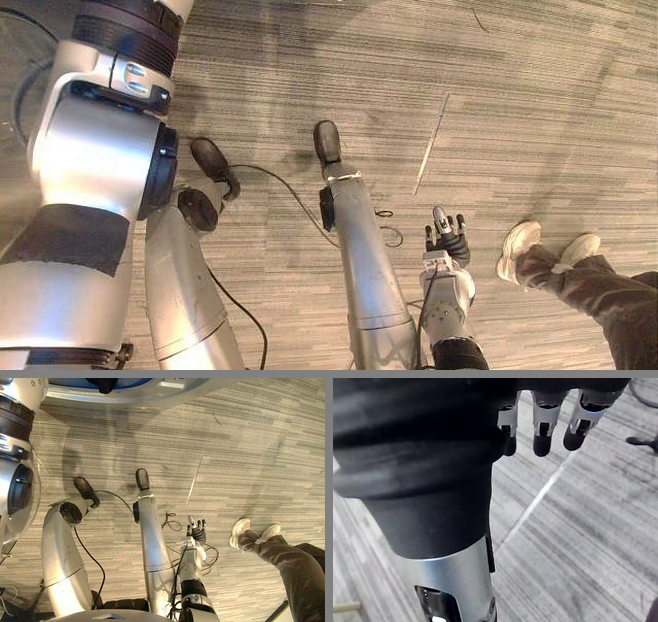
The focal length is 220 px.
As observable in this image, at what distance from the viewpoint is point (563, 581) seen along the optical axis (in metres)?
0.41

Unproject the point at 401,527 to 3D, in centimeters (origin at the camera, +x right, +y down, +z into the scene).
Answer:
(-2.5, 0.7, 6.1)

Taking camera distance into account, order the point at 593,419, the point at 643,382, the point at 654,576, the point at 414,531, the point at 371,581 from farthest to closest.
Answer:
the point at 371,581 > the point at 643,382 > the point at 654,576 > the point at 593,419 > the point at 414,531

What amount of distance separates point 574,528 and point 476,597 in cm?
39.2

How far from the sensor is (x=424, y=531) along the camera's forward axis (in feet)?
0.20

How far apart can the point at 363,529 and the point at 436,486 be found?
3.006 ft

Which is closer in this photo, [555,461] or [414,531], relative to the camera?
[414,531]

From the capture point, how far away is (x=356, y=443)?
0.168 ft

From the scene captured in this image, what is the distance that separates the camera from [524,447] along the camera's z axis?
540 millimetres

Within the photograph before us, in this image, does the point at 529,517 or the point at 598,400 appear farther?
the point at 529,517

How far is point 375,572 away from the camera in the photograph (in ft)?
2.42

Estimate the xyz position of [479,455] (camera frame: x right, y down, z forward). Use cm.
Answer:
(-0.4, -1.2, 6.0)

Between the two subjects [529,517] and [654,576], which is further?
[529,517]

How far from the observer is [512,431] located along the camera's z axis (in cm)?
15.2

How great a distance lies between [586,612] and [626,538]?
0.15 meters

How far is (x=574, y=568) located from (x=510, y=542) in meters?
0.15

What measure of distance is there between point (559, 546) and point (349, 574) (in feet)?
2.52

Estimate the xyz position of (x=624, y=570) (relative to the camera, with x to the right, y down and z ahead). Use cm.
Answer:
(22.0, 11.9, 37.0)

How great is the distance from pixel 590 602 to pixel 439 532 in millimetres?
406

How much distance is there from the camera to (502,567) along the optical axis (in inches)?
19.34

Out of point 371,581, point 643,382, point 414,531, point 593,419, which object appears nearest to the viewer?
point 414,531

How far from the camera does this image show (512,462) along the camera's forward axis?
549 millimetres

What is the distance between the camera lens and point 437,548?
64 mm
